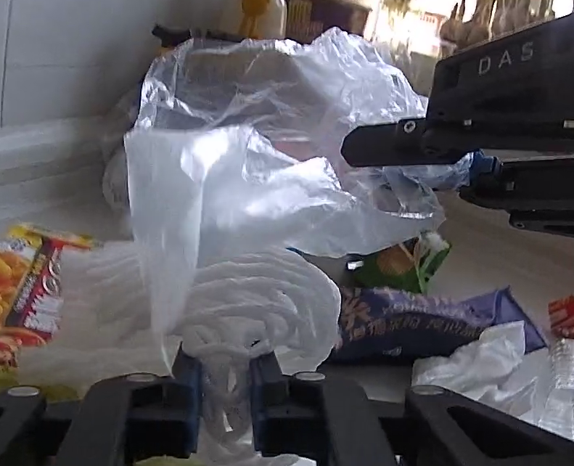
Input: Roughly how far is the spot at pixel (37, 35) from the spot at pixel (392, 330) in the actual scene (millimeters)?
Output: ~280mm.
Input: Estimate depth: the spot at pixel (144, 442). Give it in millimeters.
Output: ~86mm.
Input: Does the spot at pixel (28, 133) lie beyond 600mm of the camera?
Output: No.
